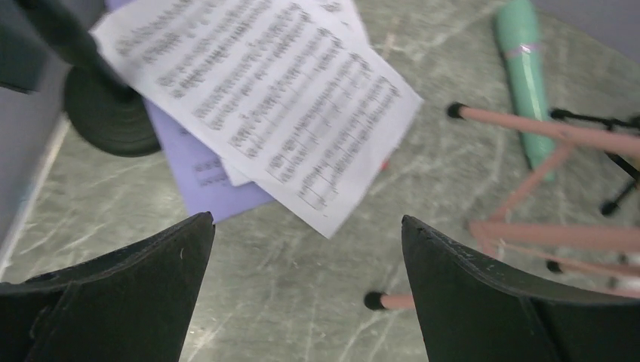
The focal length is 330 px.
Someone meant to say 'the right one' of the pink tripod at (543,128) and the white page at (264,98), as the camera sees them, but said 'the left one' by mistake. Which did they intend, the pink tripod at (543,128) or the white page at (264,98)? the pink tripod
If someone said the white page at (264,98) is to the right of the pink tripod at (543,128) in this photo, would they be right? no
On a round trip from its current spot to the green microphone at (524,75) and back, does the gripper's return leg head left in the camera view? yes
